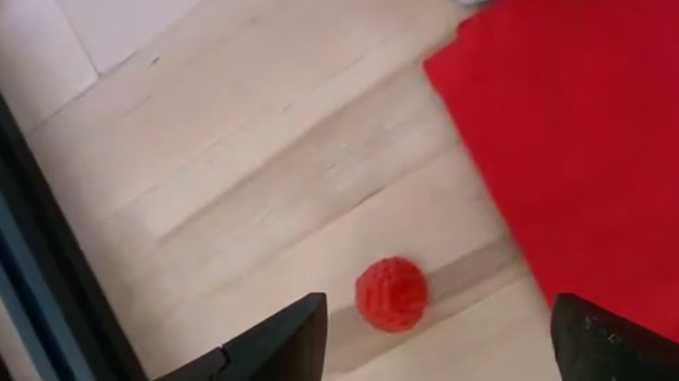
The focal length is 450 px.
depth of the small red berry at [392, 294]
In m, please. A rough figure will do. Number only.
0.13

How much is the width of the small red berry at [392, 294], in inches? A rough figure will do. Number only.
1

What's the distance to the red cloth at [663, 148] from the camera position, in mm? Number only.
129

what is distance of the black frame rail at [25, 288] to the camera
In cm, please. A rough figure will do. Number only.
15

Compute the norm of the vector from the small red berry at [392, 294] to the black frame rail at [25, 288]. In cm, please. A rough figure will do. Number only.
12

